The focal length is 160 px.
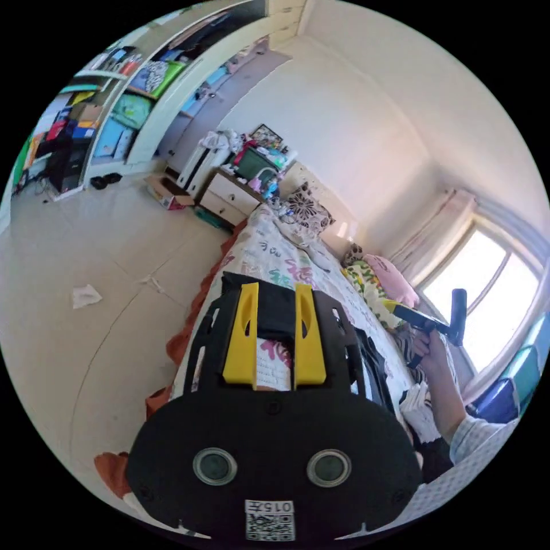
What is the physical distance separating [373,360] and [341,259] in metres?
1.898

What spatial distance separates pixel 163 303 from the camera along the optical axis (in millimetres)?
667

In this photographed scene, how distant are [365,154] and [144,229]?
8.384ft

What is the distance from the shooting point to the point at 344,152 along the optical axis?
1.565 m

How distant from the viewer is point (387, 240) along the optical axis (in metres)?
2.258

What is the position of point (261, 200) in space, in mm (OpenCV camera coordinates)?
(-155, -761, 1441)

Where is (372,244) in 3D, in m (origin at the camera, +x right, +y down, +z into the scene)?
(1.529, -0.560, 2.302)

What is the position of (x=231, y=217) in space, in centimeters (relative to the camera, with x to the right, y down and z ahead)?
(-46.6, -61.7, 150.6)

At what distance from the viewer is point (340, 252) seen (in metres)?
2.264

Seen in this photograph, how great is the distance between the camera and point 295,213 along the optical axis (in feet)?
5.313

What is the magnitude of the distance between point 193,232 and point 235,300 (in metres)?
1.384

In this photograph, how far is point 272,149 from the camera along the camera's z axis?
1420 mm

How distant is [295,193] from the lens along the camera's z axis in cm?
162.3

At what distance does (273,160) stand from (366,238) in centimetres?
177.0

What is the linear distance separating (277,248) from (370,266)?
5.084 ft

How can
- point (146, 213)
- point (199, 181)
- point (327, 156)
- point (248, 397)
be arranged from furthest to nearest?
point (327, 156) → point (199, 181) → point (146, 213) → point (248, 397)

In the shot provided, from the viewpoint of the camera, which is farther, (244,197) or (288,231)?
(244,197)

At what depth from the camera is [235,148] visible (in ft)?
4.038

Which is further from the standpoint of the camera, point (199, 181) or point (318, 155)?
point (318, 155)

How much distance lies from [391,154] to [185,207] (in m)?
2.735

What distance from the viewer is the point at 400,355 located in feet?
3.483

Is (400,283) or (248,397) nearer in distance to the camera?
(248,397)

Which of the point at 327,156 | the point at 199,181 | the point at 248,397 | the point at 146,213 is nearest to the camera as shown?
the point at 248,397
